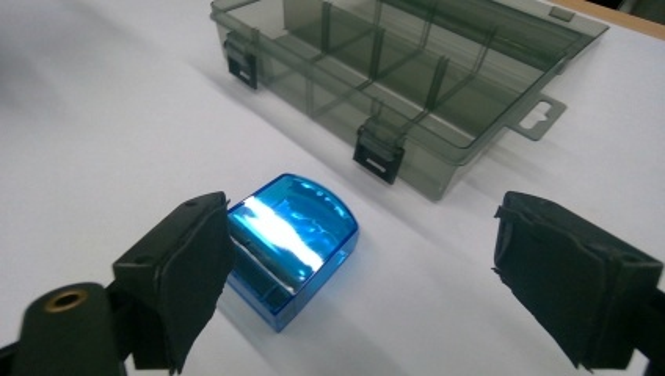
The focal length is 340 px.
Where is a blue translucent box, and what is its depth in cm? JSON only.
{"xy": [292, 223], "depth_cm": 14.7}
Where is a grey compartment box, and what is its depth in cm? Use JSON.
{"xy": [416, 74], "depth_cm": 21.9}
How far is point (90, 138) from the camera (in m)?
0.202
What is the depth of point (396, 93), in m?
0.238
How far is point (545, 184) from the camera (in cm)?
19.5
